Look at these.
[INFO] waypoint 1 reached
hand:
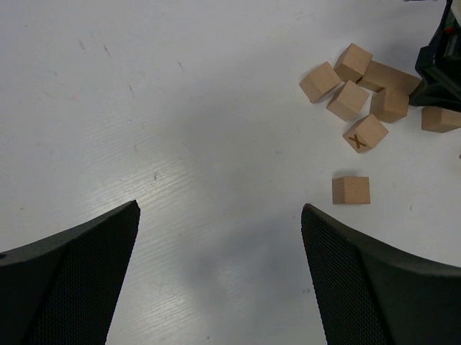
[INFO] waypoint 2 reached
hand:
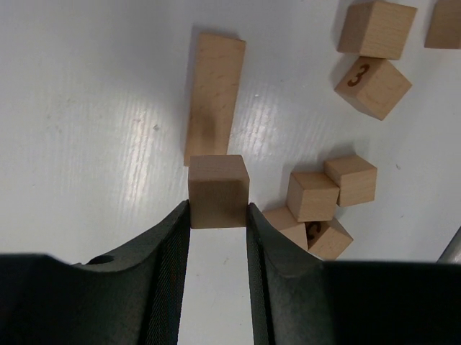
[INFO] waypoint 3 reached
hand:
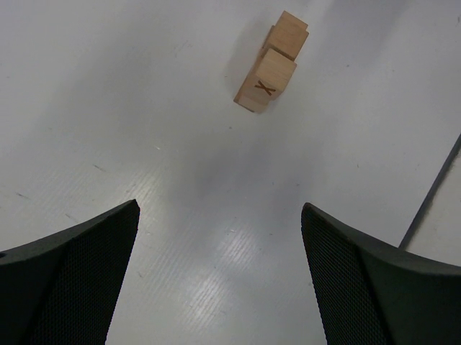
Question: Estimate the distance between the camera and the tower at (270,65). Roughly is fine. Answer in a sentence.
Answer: The estimated depth of the tower at (270,65) from the camera is 253 millimeters.

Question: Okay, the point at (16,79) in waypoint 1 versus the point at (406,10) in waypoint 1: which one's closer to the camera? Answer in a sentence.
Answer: In the depth comparison of the point at (16,79) in waypoint 1 and the point at (406,10) in waypoint 1, the closer one is the point at (16,79) in waypoint 1.

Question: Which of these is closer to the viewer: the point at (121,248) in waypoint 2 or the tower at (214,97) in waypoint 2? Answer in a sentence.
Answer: Comparing the point at (121,248) in waypoint 2 and the tower at (214,97) in waypoint 2, the smaller distance from the camera belongs to the point at (121,248) in waypoint 2.

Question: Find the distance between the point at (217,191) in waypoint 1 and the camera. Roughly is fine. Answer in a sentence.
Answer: The scene depth at the point at (217,191) in waypoint 1 is 317 millimeters.

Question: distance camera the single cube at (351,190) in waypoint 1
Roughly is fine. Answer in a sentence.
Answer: Measured from the camera, the single cube at (351,190) in waypoint 1 is 304 millimeters away.

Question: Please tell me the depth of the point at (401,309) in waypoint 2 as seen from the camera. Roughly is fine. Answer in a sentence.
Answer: From the lens, the point at (401,309) in waypoint 2 is about 31 millimeters away.

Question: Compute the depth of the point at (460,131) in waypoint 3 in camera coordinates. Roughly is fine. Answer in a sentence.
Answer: Relative to the camera, the point at (460,131) in waypoint 3 sits at a depth of 403 millimeters.

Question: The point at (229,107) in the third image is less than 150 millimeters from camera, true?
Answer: no

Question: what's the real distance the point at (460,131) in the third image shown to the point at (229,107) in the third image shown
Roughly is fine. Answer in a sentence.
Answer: Between the point at (460,131) in the third image shown and the point at (229,107) in the third image shown, the distance is 338 millimeters.

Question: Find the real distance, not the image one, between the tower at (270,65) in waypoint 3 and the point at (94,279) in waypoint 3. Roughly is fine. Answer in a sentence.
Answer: The actual distance between the tower at (270,65) in waypoint 3 and the point at (94,279) in waypoint 3 is close to 221 millimeters.

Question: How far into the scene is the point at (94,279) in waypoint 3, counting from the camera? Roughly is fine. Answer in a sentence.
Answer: The image puts the point at (94,279) in waypoint 3 at a depth of 103 millimeters.

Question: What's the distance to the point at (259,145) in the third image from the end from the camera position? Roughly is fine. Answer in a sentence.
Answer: The point at (259,145) in the third image from the end appears at a camera distance of 329 millimeters.

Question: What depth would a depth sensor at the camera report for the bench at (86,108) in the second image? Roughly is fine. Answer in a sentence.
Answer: The bench at (86,108) in the second image sits 191 millimeters from the camera.

